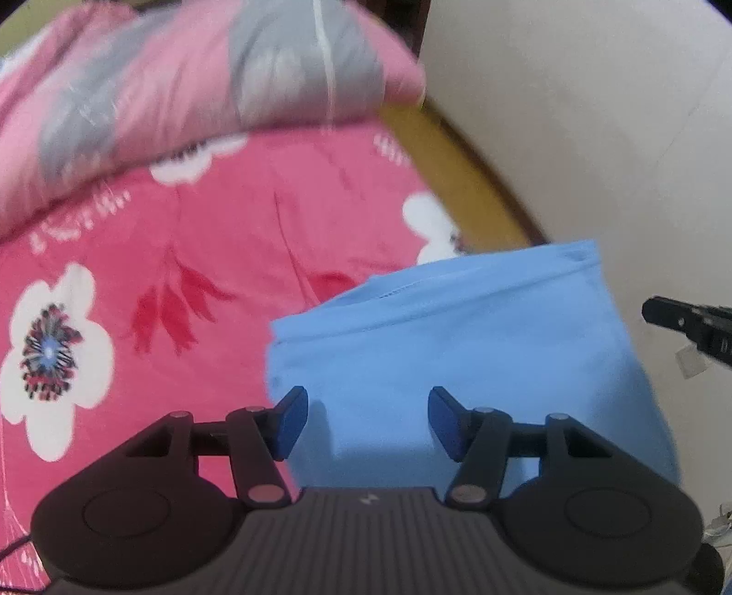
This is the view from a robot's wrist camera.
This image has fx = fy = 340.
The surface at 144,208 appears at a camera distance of 394 millimeters.
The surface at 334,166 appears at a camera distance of 459 millimeters.
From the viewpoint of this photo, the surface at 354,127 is 519 millimeters away.
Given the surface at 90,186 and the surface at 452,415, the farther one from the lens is the surface at 90,186.
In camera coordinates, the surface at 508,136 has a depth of 984 millimeters.
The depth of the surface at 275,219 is 397 millimeters.
